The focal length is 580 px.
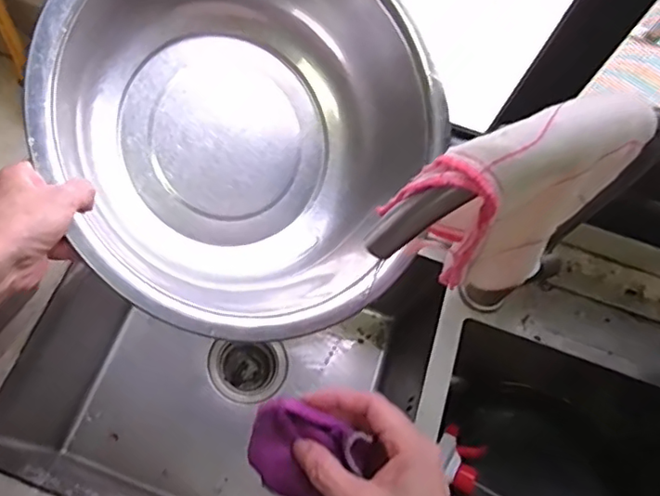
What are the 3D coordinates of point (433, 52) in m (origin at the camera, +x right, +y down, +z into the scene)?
(0.142, -0.274, 0.827)

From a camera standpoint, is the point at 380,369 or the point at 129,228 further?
the point at 380,369

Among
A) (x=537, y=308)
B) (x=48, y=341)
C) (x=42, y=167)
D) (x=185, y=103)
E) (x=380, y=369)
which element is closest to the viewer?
(x=42, y=167)

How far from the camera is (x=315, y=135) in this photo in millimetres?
592

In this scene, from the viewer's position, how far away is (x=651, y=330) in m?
0.737

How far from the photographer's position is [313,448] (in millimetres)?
349

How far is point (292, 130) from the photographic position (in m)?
0.585

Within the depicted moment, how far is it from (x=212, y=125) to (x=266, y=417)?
30.1 cm

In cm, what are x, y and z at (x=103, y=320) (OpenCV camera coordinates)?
(-30.0, 9.6, 73.0)

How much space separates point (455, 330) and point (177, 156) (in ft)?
1.217

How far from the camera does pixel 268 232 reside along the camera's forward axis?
567mm

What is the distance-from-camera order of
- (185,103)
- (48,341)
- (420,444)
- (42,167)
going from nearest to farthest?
1. (420,444)
2. (42,167)
3. (185,103)
4. (48,341)

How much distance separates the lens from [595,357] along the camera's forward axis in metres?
0.706

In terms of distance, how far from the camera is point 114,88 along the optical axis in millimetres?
495

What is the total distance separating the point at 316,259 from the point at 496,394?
0.403 meters

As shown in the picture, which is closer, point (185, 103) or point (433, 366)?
point (185, 103)

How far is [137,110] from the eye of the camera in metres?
0.513

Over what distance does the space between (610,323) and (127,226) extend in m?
0.574

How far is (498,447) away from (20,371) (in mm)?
606

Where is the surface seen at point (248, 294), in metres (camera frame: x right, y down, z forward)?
(-0.075, 0.042, 0.511)

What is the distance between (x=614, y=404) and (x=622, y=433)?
0.035m

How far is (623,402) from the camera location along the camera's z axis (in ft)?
2.516

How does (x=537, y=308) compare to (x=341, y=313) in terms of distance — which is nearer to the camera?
(x=341, y=313)
